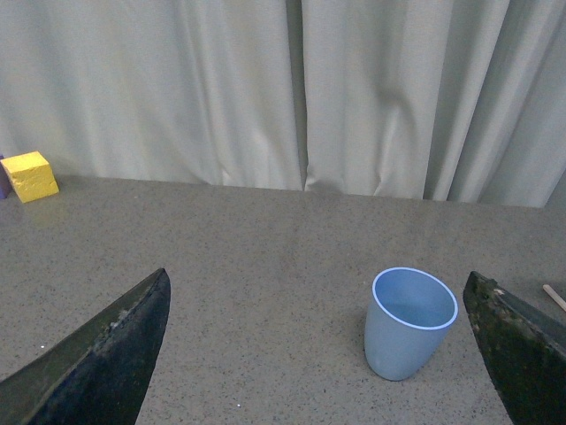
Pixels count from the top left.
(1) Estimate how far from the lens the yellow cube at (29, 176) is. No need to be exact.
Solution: 60 cm
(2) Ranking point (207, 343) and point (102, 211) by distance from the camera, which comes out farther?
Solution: point (102, 211)
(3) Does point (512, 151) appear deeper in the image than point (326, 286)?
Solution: yep
